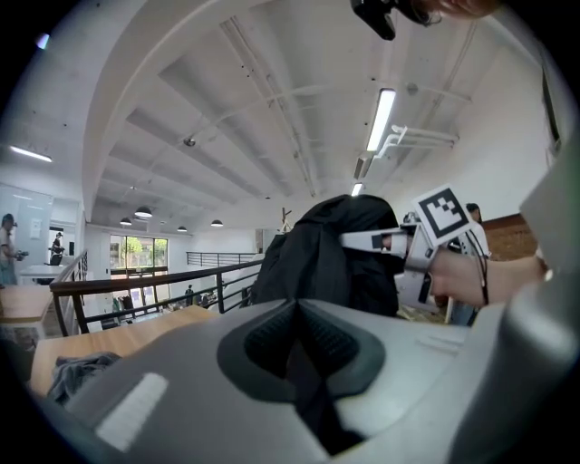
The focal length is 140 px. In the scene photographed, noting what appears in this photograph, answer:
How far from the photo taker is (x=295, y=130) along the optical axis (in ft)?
7.81

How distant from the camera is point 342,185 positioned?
193.52 inches

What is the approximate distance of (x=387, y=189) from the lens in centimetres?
449.1

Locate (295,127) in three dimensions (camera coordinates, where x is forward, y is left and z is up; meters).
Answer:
(2.341, -0.050, 2.092)

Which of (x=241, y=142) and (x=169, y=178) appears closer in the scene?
(x=241, y=142)

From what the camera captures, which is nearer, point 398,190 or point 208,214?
point 398,190

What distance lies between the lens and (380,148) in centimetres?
198.8

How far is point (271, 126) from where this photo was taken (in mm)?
2337

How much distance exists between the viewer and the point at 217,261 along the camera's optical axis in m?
6.49

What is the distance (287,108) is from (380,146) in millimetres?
1733

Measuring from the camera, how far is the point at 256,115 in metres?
2.03

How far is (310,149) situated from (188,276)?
3.44m

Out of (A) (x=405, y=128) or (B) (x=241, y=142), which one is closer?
(A) (x=405, y=128)

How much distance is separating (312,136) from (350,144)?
912 mm

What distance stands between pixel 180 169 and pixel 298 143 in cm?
359.8

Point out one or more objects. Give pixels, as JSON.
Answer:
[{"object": "jacket", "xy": [318, 263]}]

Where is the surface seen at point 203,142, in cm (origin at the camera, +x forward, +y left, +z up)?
(238.5, 197.2, 197.4)

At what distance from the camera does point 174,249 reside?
21.337ft
